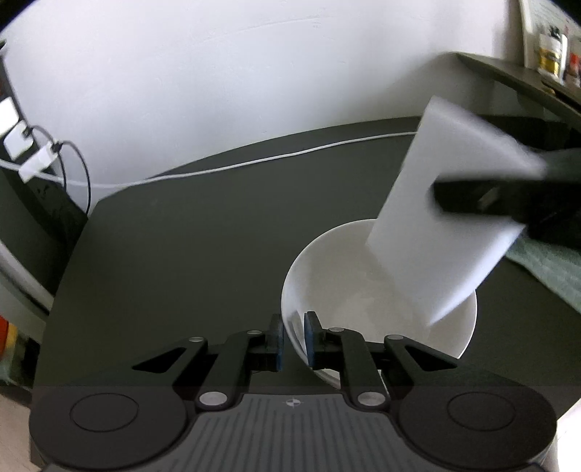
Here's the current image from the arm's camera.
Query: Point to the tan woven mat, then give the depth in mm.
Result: I can't see the tan woven mat here.
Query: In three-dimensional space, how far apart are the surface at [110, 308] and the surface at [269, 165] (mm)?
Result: 321 millimetres
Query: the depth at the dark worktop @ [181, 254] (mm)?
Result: 326 millimetres
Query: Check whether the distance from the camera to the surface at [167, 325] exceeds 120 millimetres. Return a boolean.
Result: true
